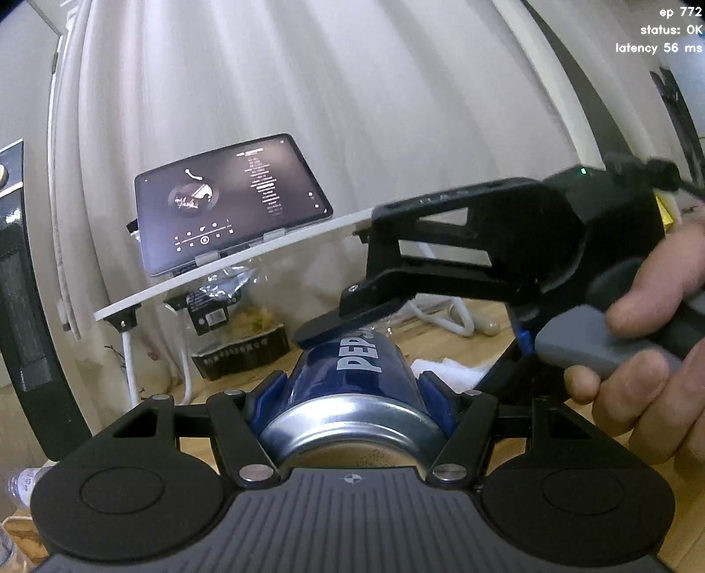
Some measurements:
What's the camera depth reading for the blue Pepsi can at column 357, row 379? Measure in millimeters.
100 millimeters

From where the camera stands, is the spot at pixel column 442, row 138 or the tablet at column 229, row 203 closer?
the tablet at column 229, row 203

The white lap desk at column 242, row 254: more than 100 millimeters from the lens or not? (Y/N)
Y

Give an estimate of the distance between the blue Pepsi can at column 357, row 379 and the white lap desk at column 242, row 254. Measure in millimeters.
293 millimeters

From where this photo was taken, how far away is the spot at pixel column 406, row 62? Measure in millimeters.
709 millimeters

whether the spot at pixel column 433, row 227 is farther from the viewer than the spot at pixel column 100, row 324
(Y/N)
N

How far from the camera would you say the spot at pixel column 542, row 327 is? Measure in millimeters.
126 millimeters

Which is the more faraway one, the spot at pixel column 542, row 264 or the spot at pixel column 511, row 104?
the spot at pixel column 511, row 104

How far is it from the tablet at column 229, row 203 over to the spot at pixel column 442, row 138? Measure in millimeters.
590 millimeters

